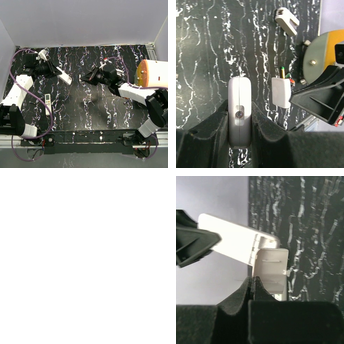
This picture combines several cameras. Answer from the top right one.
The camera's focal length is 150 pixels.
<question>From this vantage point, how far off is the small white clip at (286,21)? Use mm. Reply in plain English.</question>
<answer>The camera sees the small white clip at (286,21) at a depth of 454 millimeters.</answer>
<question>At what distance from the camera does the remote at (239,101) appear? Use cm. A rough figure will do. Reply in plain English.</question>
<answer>From where the picture was taken, the remote at (239,101) is about 11 centimeters away.</answer>
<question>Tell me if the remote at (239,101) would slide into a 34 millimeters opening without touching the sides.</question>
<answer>yes</answer>
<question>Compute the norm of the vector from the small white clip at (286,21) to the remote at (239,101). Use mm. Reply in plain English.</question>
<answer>The small white clip at (286,21) and the remote at (239,101) are 424 millimeters apart.</answer>
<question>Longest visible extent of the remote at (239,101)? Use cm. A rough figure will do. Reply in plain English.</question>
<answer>The overall length of the remote at (239,101) works out to 5 centimeters.</answer>
